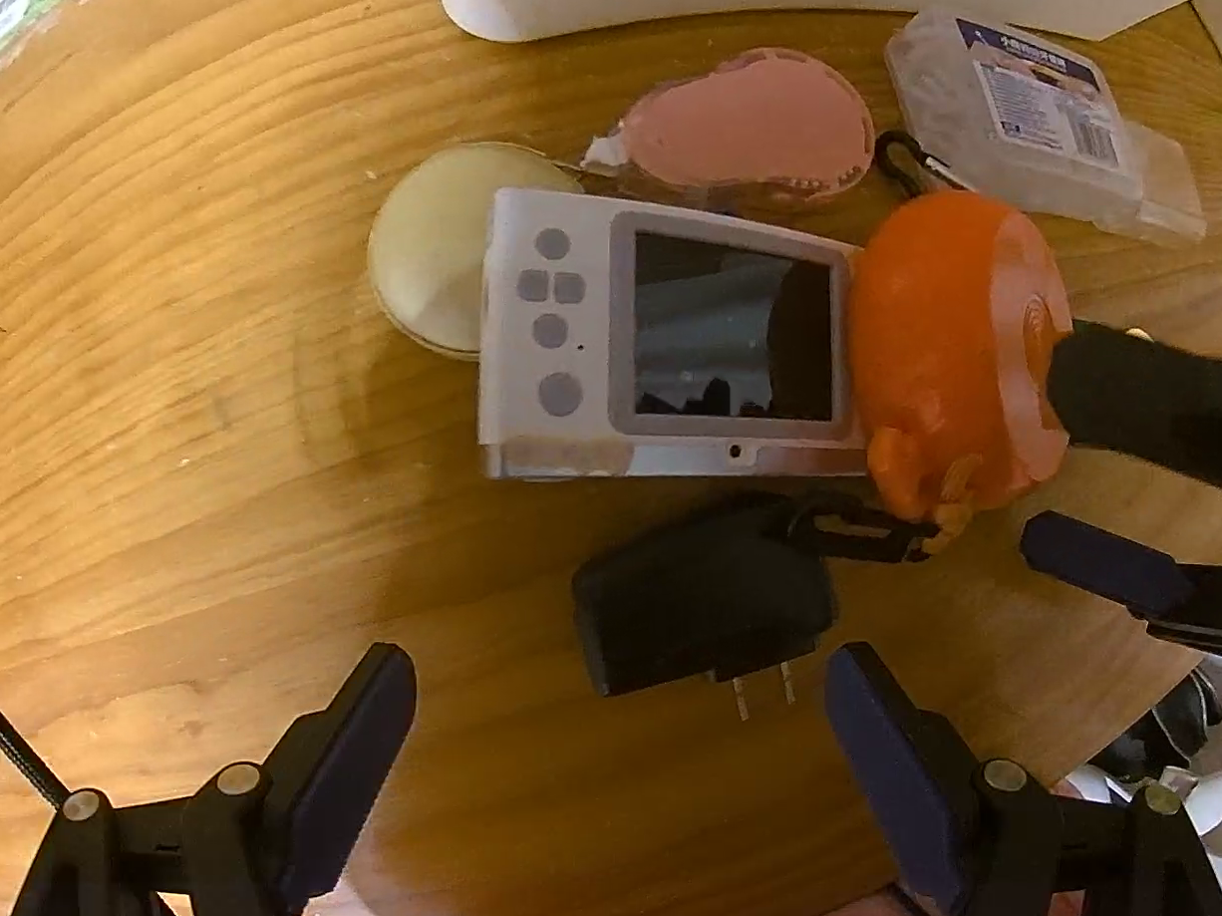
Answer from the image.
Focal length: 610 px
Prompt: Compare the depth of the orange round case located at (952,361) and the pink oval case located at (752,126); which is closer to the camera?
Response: orange round case

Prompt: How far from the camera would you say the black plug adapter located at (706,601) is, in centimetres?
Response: 13.2

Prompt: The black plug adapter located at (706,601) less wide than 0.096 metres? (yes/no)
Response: yes

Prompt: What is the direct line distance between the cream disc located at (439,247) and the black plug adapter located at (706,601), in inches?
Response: 3.9

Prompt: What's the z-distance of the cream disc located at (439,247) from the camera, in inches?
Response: 5.0

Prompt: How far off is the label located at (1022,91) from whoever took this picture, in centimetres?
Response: 12.2

